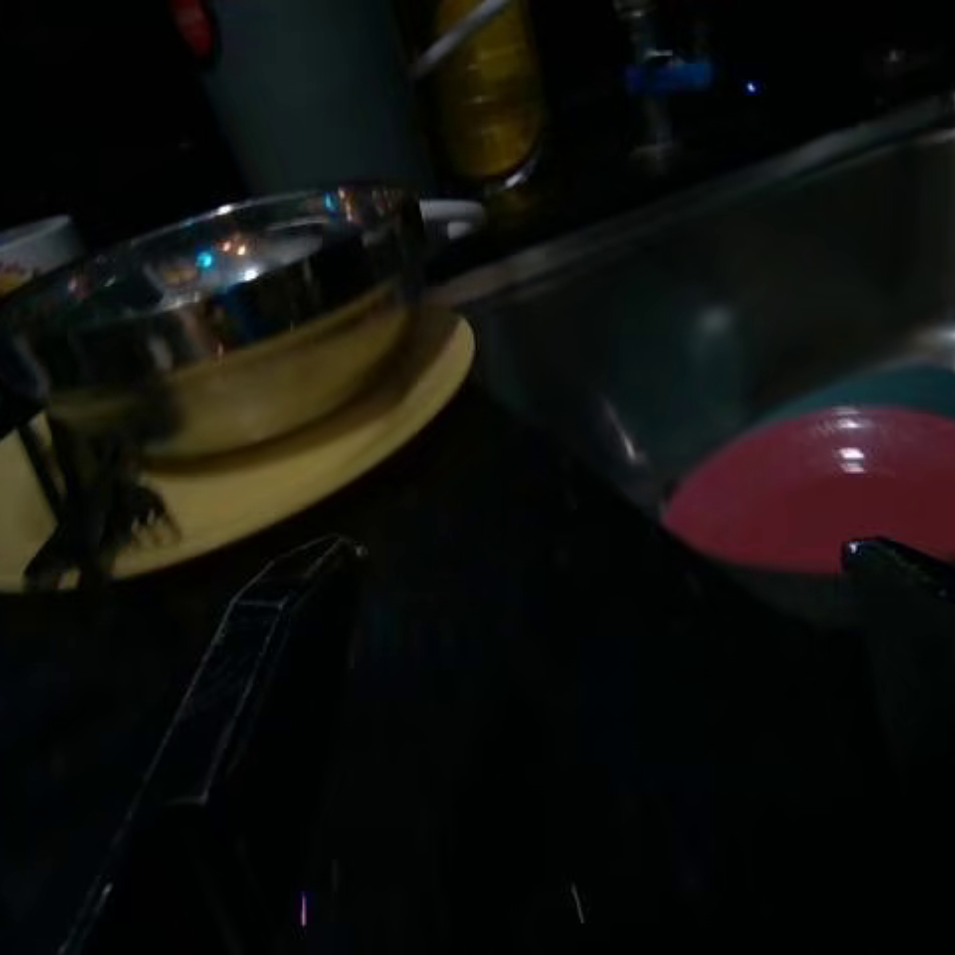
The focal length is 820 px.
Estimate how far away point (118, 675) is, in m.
0.220
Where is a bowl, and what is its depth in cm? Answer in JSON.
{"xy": [237, 323], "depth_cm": 26.3}
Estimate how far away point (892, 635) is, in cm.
9.6
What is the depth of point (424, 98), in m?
0.541
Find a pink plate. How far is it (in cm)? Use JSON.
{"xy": [794, 488], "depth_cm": 44.1}
